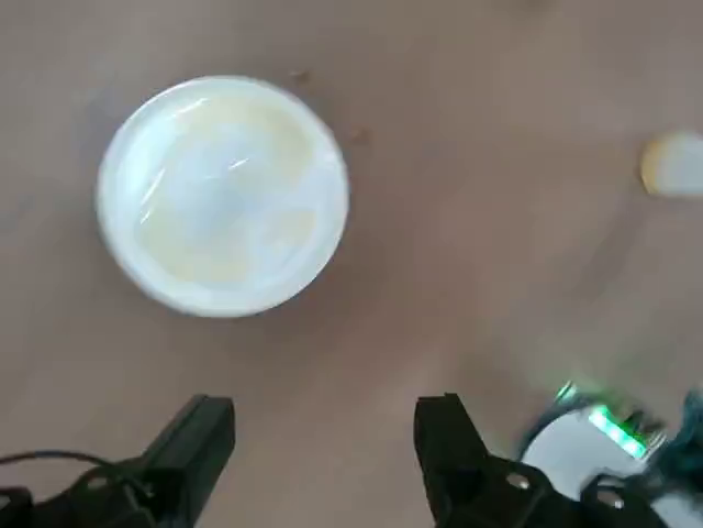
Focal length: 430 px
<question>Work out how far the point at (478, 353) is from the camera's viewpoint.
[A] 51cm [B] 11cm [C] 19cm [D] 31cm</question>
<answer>[A]</answer>
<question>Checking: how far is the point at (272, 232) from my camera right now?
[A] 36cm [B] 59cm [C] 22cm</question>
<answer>[A]</answer>
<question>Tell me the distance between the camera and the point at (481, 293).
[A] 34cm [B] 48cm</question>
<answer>[B]</answer>
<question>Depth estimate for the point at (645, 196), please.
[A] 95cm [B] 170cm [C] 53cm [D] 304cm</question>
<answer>[C]</answer>
